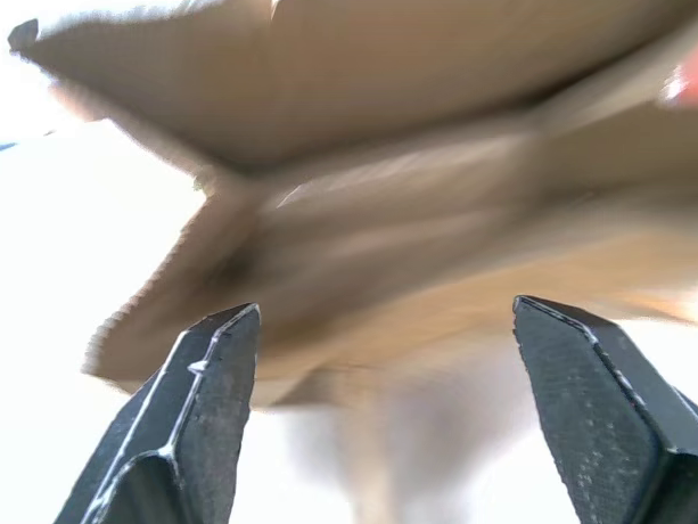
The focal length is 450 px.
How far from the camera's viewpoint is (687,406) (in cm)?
6.1

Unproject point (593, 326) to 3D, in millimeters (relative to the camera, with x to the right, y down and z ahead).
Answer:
(42, 11, 76)

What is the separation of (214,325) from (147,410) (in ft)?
0.071

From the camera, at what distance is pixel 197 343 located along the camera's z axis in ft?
0.245

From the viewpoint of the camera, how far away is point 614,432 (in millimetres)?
66

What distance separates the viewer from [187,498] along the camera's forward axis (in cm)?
6.2

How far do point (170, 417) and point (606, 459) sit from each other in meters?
0.065

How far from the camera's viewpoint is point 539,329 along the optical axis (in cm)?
9.1

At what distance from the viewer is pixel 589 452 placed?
0.072m

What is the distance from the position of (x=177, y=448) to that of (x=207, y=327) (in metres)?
0.026

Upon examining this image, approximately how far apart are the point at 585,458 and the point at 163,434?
66mm

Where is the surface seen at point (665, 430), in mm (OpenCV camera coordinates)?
(41, 22, 58)

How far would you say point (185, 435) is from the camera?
0.197 ft

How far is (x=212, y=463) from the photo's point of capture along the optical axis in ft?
0.228

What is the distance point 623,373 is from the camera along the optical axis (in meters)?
0.066

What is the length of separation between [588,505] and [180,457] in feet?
0.211

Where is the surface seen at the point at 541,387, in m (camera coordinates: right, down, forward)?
(0.038, 0.025, 0.089)
